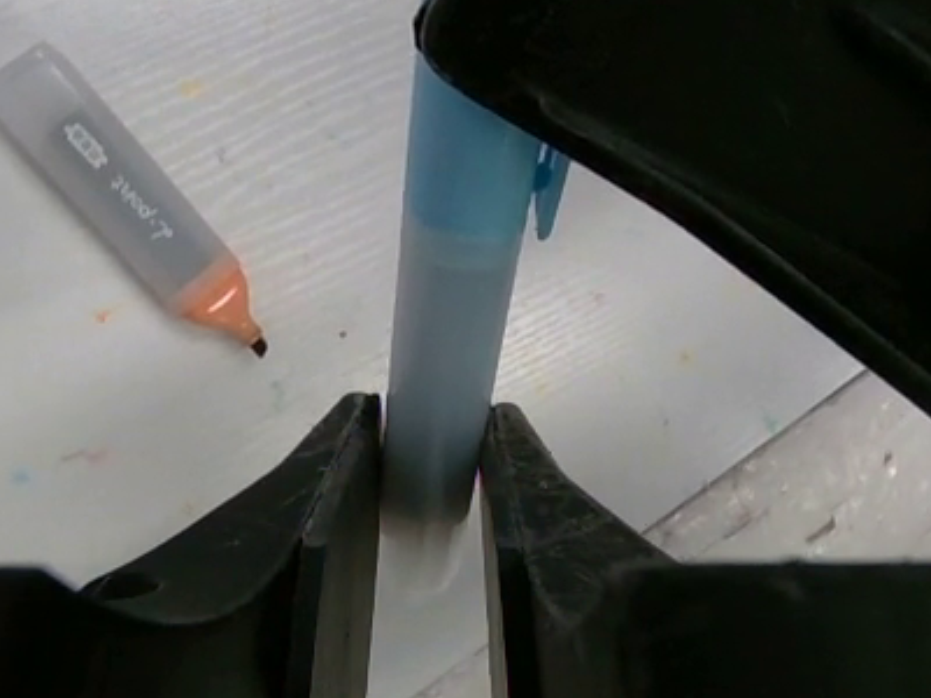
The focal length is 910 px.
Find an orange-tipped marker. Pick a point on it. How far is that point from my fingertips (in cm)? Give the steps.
Where the fingertips would meet: at (431, 415), depth ≈ 14.9 cm
Orange-tipped marker: at (117, 210), depth ≈ 24.9 cm
Forward = object depth − fingertip depth = 24.9 − 14.9 = 10.0 cm
Right of the fingertips ≈ -9.0 cm
Down from the fingertips ≈ -4.5 cm
Straight-line distance = √(forward² + right² + down²) = √(10.0² + (-9.0)² + (-4.5)²) = 14.2 cm
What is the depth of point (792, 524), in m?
0.383
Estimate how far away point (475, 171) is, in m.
0.096
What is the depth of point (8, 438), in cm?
24.4
